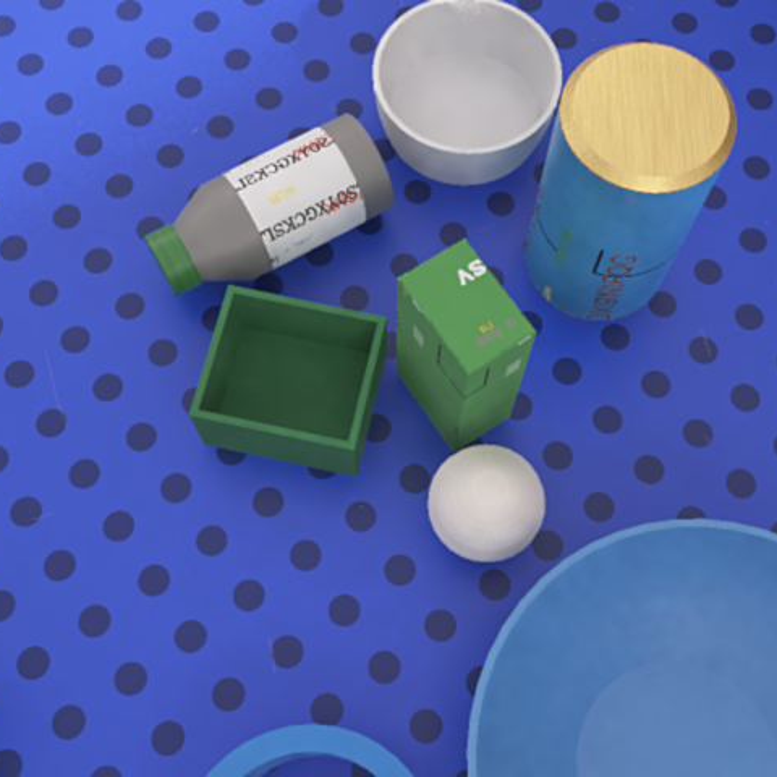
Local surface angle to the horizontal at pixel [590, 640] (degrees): 39
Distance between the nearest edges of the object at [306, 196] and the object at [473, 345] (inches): 2.5
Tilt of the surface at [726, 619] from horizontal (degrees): 40
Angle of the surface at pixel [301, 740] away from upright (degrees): 90
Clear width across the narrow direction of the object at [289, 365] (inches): 2.1
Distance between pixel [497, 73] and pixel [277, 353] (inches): 7.3
